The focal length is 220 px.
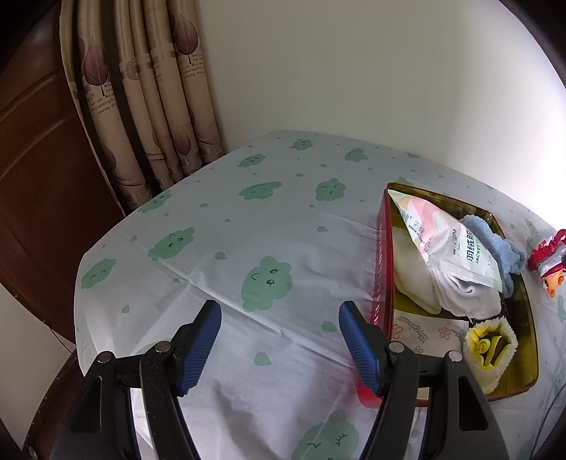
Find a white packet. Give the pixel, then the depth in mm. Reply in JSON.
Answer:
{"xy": [449, 240], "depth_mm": 119}

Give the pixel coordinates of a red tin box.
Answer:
[380, 268]

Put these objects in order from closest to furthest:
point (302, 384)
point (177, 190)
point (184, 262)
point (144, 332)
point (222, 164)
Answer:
point (302, 384) < point (144, 332) < point (184, 262) < point (177, 190) < point (222, 164)

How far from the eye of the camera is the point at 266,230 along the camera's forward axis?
0.26 metres

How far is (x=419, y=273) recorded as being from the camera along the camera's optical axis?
0.16 meters

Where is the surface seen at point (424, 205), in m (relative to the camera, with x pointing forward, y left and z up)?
(0.161, -0.131, 0.035)

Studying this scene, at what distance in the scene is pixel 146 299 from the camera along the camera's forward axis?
18.7 centimetres

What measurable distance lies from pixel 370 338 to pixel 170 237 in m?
0.25

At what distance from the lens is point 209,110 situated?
605mm

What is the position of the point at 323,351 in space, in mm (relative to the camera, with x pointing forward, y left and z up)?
(150, -34, -82)

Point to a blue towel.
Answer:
[496, 244]

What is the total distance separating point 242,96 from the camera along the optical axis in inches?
21.60

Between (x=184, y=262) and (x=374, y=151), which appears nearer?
(x=184, y=262)

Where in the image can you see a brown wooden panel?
[32,148]

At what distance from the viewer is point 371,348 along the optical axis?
0.07 metres

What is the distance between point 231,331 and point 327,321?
78mm

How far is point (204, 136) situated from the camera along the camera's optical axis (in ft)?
2.12

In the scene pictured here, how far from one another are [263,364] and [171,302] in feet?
0.35

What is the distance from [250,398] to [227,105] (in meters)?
0.75

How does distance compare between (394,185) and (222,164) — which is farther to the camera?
(222,164)

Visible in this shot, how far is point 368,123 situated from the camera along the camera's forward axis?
0.42m

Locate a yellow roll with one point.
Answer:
[490,345]
